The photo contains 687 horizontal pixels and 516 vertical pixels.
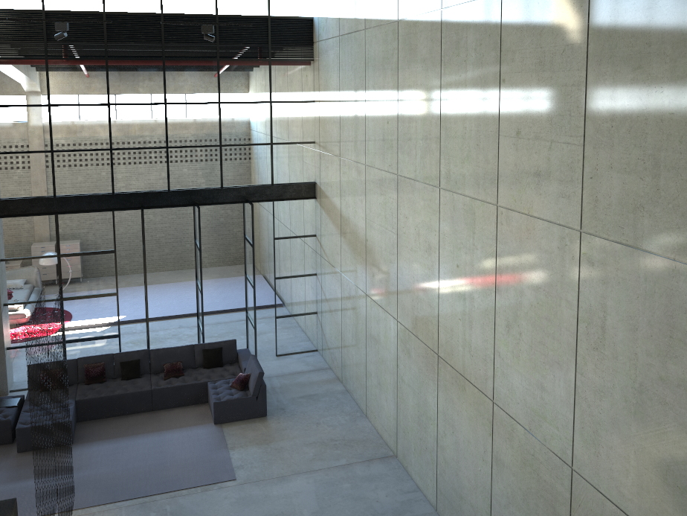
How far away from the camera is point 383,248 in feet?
35.0

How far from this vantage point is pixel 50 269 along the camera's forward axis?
12916 millimetres

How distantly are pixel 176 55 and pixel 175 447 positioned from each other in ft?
23.9

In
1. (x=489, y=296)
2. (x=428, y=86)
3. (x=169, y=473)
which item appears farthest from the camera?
(x=169, y=473)

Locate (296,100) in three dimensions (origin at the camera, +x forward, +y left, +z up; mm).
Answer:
(13620, 1009, 3351)

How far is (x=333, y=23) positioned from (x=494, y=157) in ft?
20.4

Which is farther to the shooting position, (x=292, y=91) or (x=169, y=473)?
(x=292, y=91)

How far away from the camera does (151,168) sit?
1304cm

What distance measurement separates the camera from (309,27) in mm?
13332

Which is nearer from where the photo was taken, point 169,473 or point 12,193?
point 169,473

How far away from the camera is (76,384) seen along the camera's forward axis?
41.2ft

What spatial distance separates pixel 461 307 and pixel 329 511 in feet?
11.9

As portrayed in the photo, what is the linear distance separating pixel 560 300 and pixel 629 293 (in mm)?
946

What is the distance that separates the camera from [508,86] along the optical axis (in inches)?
265

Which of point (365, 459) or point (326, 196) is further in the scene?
point (326, 196)

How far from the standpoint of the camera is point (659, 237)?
506cm

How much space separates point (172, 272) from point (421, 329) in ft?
44.6

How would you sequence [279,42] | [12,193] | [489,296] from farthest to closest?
[279,42], [12,193], [489,296]

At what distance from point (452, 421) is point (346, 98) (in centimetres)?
591

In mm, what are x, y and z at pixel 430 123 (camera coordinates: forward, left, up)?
(8558, -1167, 1787)

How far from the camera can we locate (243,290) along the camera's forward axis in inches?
756

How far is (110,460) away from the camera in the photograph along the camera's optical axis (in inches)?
430

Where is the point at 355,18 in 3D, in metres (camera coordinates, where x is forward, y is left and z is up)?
(10.89, -0.22, 4.12)
